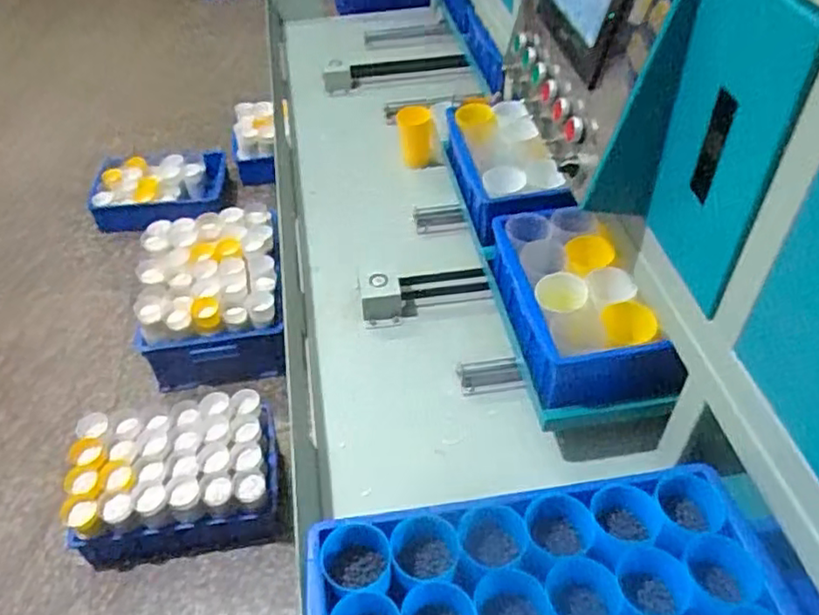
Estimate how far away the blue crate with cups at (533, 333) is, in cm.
89.5
